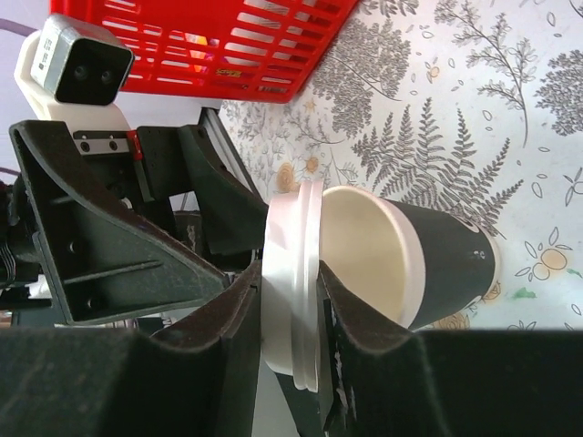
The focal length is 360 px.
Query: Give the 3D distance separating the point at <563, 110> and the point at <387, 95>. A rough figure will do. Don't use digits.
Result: Fourteen centimetres
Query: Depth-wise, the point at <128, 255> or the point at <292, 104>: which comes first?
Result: The point at <128, 255>
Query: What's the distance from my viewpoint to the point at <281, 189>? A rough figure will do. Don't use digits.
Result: Forty-five centimetres
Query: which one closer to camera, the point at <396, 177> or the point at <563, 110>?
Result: The point at <563, 110>
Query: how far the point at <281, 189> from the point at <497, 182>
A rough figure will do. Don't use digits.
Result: Twenty-seven centimetres
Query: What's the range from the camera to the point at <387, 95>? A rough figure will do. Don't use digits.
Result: Thirty-one centimetres
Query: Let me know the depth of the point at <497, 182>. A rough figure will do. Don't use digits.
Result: Twenty-three centimetres
